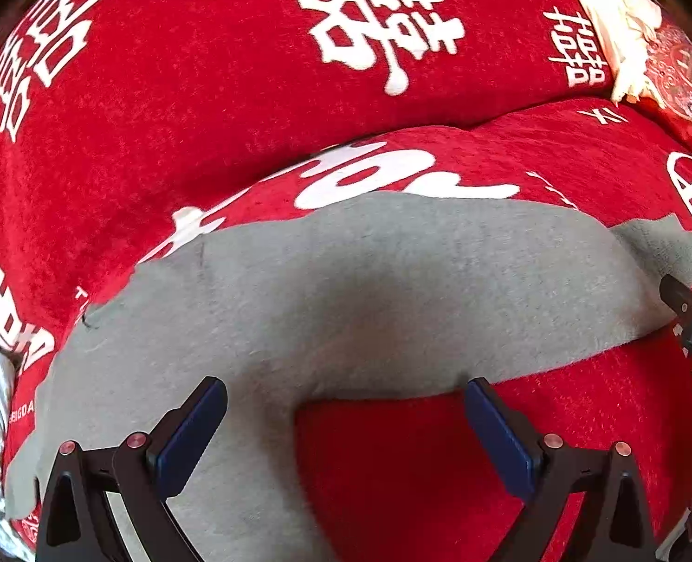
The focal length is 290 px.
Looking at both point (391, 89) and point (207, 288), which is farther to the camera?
point (391, 89)

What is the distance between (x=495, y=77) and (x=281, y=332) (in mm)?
386

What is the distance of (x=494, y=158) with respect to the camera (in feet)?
0.818

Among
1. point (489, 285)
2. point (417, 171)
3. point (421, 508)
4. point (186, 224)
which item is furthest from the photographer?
point (186, 224)

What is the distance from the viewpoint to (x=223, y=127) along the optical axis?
240 millimetres

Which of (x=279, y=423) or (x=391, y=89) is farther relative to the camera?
(x=391, y=89)

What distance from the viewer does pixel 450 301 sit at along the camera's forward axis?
0.146 metres

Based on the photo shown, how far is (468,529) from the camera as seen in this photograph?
0.083 m

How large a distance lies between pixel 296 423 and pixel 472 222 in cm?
16.3

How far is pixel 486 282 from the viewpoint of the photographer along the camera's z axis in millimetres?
148

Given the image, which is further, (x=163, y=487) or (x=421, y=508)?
(x=421, y=508)

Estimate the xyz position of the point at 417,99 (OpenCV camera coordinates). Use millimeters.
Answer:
(82, -209, 273)

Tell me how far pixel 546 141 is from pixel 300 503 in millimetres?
417

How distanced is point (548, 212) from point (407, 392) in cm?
17.1

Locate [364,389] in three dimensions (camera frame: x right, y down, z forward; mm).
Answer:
(9, 51, 129)

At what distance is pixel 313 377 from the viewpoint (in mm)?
136

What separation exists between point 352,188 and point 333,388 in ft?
0.592

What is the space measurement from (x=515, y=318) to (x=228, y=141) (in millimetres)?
291

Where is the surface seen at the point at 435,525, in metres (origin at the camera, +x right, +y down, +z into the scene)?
(0.040, 0.107, 0.088)

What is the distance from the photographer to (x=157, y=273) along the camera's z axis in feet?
0.794

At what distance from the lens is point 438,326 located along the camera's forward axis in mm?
139

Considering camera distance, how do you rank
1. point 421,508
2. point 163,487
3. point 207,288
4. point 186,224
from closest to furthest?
1. point 163,487
2. point 421,508
3. point 207,288
4. point 186,224

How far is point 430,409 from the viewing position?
12.1 cm
